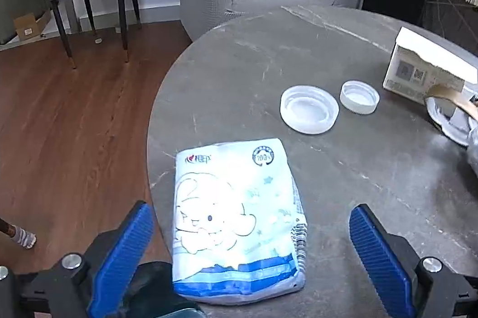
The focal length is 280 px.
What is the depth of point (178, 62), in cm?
23.6
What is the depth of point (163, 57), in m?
1.24
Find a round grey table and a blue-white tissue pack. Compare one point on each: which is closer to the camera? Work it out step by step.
Round grey table: pixel (297, 47), depth ≈ 26.9 cm
Blue-white tissue pack: pixel (235, 219), depth ≈ 11.3 cm
Compare the depths: 11.3 < 26.9
Closer: blue-white tissue pack
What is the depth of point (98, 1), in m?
1.38
